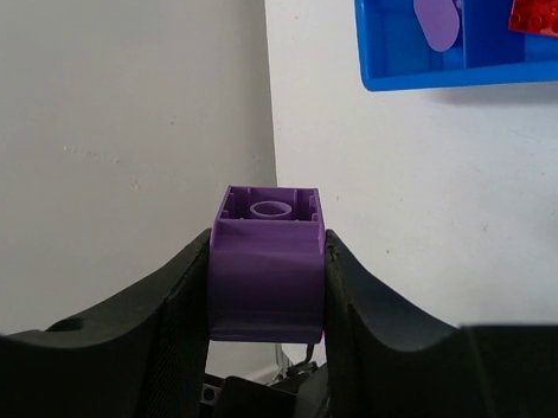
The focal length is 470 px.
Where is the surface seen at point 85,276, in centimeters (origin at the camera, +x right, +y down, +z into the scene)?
(-32.0, 11.2, 78.1)

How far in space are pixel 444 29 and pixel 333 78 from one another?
0.24 metres

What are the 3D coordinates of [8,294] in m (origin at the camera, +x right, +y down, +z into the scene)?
(-0.423, 0.133, 0.737)

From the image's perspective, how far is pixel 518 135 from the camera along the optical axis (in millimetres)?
348

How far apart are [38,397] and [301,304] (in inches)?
3.25

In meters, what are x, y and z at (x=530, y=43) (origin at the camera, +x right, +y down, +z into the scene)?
(0.177, -0.117, 0.316)

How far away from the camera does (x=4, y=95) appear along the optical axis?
648 mm

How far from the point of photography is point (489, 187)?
387mm

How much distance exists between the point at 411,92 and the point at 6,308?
68.8 centimetres

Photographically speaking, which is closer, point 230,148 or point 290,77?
point 290,77

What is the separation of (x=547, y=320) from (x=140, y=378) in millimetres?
380

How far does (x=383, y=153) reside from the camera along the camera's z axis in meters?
0.51

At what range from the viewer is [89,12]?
0.66m

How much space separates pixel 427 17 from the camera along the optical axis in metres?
0.36

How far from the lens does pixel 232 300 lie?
125 mm

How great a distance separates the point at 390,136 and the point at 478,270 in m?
0.17

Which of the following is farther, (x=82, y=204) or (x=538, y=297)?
(x=82, y=204)

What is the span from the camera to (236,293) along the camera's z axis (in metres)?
0.12

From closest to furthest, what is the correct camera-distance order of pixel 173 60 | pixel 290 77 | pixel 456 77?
pixel 456 77 → pixel 290 77 → pixel 173 60

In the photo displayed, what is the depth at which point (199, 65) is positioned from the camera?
0.75 meters

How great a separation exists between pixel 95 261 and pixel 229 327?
2.347 ft

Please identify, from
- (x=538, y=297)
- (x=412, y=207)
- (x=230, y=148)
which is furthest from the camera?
(x=230, y=148)

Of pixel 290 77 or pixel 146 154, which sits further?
pixel 146 154
